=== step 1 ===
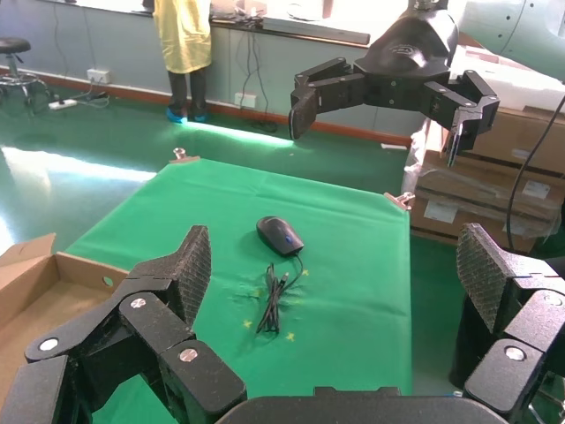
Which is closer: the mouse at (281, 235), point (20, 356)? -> point (20, 356)
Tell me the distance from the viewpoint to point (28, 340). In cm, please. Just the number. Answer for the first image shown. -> 52.2
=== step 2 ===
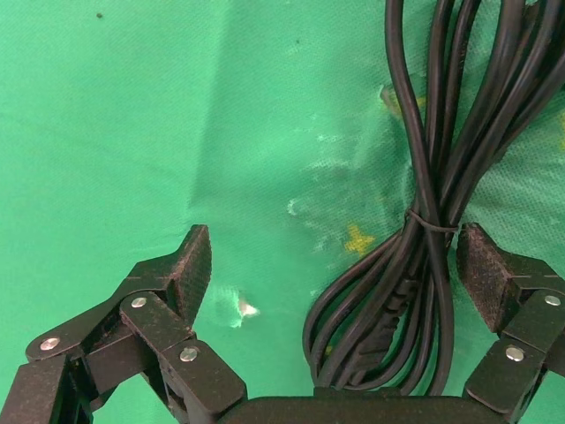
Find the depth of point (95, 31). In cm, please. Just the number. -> 17.6
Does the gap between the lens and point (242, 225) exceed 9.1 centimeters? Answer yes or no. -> Yes.
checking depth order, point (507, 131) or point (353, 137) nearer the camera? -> point (507, 131)
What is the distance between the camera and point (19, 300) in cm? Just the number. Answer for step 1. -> 56.1
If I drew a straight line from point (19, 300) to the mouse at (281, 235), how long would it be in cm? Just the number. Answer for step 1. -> 40.9
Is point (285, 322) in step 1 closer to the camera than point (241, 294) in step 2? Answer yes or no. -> No.
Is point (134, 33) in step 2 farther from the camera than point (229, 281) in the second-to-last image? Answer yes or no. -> No.
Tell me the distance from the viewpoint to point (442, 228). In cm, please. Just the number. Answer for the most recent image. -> 13.6
